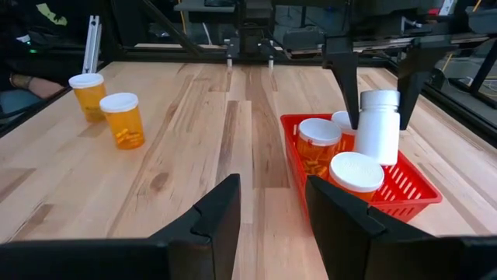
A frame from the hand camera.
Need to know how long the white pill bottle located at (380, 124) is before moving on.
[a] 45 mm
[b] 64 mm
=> [b]
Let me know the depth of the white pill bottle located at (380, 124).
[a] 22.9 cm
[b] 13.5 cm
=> [a]
